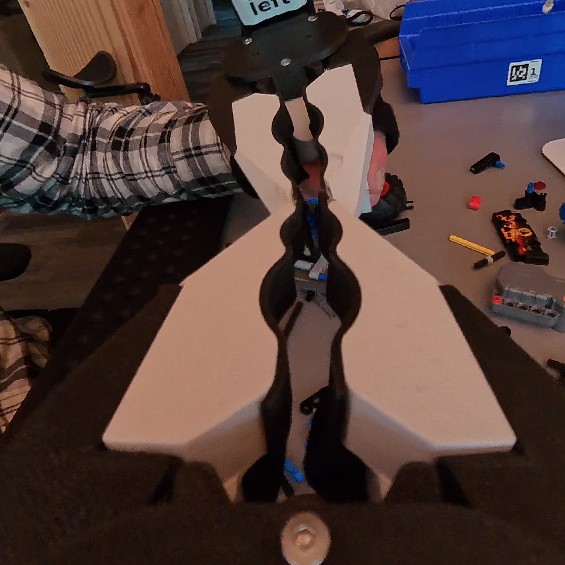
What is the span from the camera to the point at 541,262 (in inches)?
12.17

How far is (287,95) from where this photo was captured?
22.4 centimetres

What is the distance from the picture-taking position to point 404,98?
0.61m

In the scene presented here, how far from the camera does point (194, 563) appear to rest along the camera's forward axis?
0.168ft

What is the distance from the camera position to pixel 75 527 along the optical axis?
59 mm

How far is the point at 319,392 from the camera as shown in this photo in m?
0.27

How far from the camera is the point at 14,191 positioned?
0.41 meters

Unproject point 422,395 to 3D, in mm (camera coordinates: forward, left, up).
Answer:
(72, -24, -18)

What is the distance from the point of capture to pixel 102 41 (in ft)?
2.34

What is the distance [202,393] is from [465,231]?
339 mm

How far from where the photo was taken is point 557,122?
47.3cm

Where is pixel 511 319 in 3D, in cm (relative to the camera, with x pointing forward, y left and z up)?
(28.1, -15.6, -2.4)

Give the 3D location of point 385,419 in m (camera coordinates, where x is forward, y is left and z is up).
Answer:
(0.068, -0.017, -0.021)
